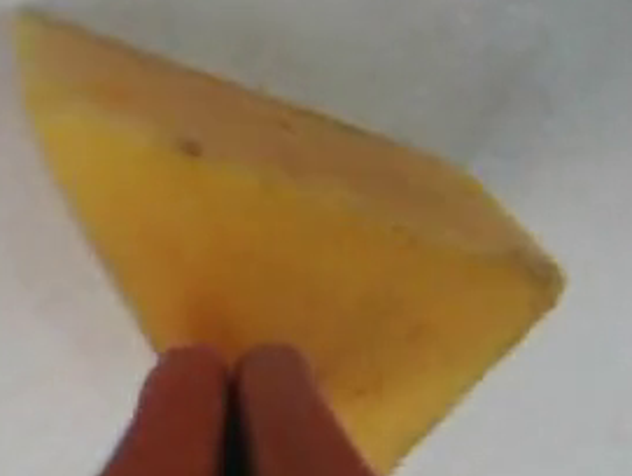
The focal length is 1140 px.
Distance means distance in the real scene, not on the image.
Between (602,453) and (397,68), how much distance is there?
8.3cm

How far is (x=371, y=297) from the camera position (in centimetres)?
13.6

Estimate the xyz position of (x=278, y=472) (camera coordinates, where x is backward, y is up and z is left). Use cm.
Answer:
(-9.2, -1.8, 0.3)

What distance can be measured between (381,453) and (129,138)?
0.164ft

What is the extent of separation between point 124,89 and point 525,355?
0.087 m

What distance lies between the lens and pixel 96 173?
0.414ft

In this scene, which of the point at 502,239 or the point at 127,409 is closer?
the point at 502,239

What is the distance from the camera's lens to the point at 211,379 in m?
0.108

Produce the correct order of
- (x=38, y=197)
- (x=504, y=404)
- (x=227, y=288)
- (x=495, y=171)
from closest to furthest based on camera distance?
1. (x=227, y=288)
2. (x=38, y=197)
3. (x=495, y=171)
4. (x=504, y=404)

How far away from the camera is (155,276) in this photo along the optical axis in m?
0.127

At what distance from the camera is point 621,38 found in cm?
17.0

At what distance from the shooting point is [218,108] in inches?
5.60

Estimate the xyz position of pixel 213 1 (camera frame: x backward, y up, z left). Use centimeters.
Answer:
(-14.6, 3.1, 1.3)

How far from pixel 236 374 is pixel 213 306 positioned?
0.066 feet

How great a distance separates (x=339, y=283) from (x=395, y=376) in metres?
0.015

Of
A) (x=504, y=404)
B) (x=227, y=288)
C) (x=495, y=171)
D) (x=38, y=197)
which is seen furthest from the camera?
(x=504, y=404)

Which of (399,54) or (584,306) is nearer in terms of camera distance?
(399,54)

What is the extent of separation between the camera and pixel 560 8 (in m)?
0.165

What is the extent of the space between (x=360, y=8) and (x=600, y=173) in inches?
1.95

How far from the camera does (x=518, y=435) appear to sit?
0.646 ft

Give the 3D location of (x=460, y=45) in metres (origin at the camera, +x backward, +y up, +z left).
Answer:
(-0.162, 0.027, -0.020)

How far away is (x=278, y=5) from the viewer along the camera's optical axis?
0.150 metres

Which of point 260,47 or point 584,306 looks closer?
point 260,47
